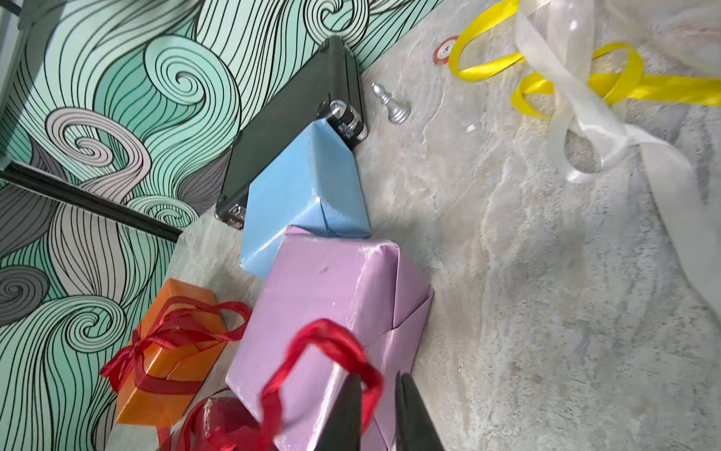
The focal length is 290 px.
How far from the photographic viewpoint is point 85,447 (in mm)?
604

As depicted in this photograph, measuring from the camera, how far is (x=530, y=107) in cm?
24.8

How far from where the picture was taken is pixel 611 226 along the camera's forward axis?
7.46 inches

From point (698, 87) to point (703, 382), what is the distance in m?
0.174

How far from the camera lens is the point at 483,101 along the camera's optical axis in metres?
0.308

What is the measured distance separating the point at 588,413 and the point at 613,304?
0.200 feet

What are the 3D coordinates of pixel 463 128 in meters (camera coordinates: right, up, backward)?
(0.112, 0.098, -0.310)

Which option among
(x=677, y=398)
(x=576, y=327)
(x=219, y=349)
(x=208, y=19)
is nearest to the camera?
(x=677, y=398)

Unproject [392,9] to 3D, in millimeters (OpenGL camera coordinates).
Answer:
(53, 329, -472)

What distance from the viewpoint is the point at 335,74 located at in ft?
1.395

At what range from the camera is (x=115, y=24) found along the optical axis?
486mm

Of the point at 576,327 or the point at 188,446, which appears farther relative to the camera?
the point at 188,446

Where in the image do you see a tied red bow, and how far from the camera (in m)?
(173, 331), 0.380 m

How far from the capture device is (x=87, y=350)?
0.659 meters

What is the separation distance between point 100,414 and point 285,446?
0.717 meters

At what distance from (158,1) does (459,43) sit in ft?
1.530

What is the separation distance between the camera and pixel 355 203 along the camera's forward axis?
332 mm

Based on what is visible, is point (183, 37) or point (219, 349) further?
point (183, 37)
